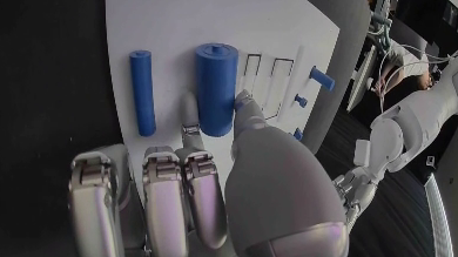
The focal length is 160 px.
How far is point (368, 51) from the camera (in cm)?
129.3
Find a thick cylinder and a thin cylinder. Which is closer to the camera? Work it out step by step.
Thick cylinder: at (216, 88), depth ≈ 11.6 cm
Thin cylinder: at (141, 93), depth ≈ 9.4 cm
Depths: 9.4 < 11.6
Closer: thin cylinder
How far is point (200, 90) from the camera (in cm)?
12.2
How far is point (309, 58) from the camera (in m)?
0.234
